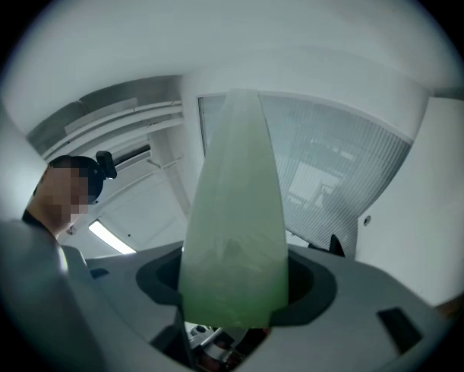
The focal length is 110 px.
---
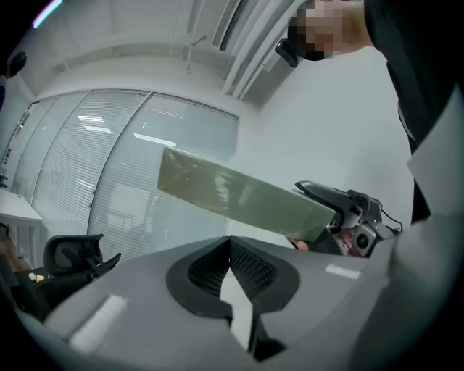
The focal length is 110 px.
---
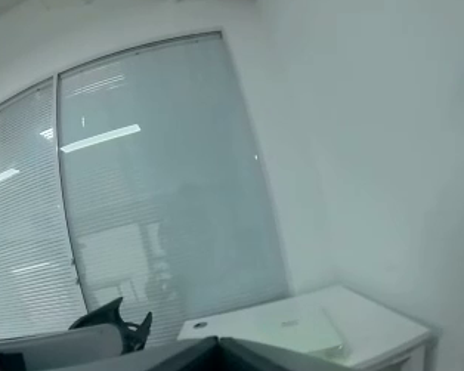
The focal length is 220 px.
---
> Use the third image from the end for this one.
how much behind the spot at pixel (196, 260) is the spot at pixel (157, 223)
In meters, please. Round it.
Around 2.4 metres
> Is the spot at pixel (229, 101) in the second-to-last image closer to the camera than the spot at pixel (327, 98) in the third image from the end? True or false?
False
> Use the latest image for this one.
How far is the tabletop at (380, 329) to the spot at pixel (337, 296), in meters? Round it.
Around 0.4 metres
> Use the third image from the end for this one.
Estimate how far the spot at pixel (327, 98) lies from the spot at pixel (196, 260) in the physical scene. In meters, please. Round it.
Around 0.8 metres
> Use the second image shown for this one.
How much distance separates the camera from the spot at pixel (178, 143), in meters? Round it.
Around 0.9 metres
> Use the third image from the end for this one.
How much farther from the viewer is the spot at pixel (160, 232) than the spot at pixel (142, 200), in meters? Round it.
Around 0.6 metres
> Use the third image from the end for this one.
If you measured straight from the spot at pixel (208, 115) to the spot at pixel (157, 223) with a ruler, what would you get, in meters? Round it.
Around 2.8 metres
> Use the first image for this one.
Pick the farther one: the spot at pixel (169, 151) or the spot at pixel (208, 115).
The spot at pixel (169, 151)
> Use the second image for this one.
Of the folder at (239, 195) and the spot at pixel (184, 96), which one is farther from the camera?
The spot at pixel (184, 96)
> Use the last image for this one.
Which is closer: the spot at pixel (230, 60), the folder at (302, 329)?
The folder at (302, 329)
